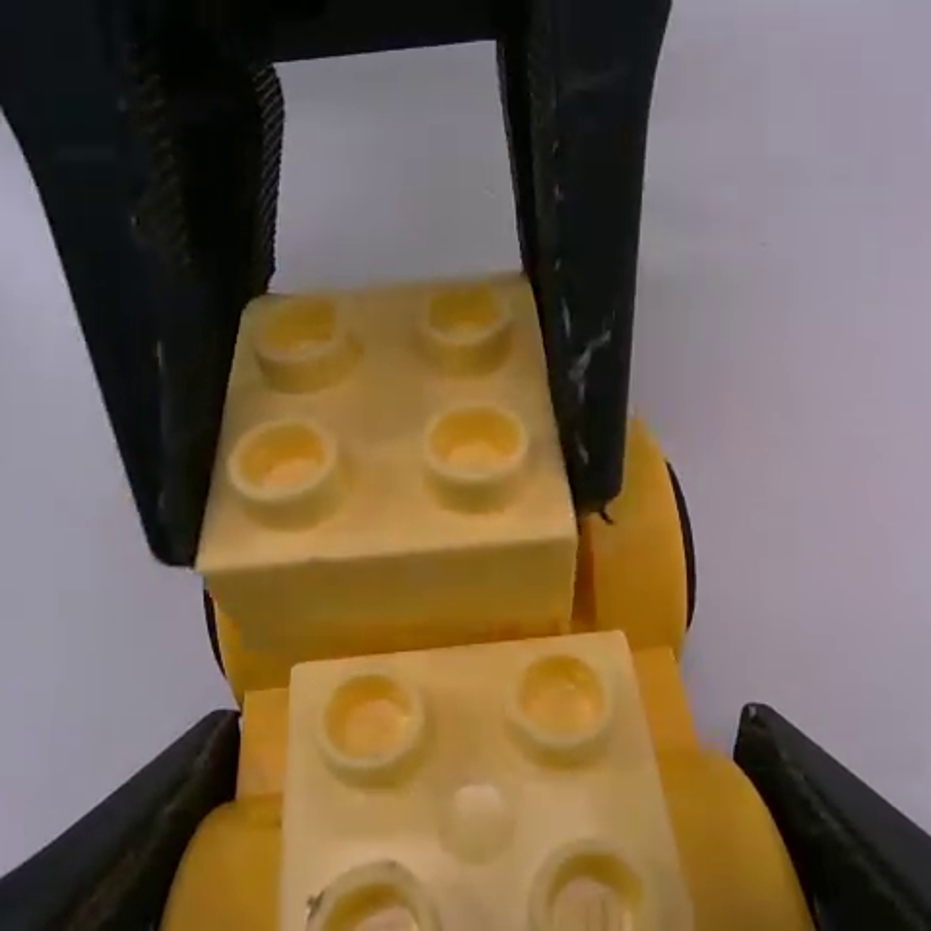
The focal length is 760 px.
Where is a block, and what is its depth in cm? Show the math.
Pixel: (474, 786)
Edges: (286, 781), (658, 781)
Apparent span = 658 - 286 = 372 px
Real span ≈ 3.2 cm
Depth = focal length * real span / apparent span = 760 * 3.2 / 372 = 6.5 cm
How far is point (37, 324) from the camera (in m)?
0.17
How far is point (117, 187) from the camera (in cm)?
6.1
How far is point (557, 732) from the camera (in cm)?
6.9
